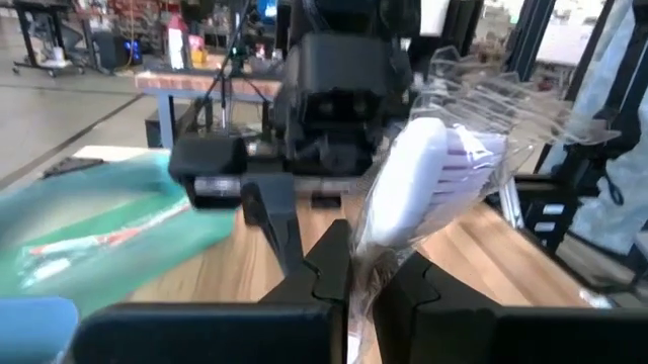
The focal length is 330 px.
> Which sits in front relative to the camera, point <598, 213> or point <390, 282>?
Point <390, 282>.
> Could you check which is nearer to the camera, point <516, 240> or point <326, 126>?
Point <326, 126>.
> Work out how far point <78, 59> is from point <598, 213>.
About 6425 mm.
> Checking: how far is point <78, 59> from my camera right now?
About 4844 mm.
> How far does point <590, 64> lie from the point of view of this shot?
About 2130 mm.
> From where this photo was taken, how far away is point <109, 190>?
About 474 mm.
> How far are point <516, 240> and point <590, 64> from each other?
About 2341 mm.
